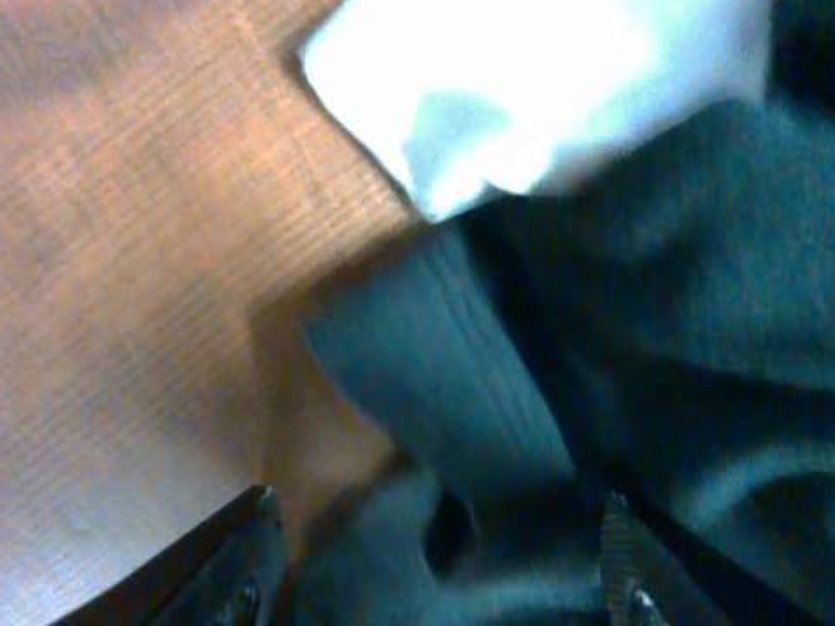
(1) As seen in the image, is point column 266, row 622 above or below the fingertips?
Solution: In the image, point column 266, row 622 is below the fingertips.
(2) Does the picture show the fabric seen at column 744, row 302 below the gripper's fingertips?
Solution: No.
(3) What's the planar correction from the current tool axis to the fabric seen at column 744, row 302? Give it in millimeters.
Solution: Move 54 millimeters right and 30 millimeters up.
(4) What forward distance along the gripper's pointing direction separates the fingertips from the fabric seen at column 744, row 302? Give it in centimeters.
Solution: I'd say 2.1 centimeters.
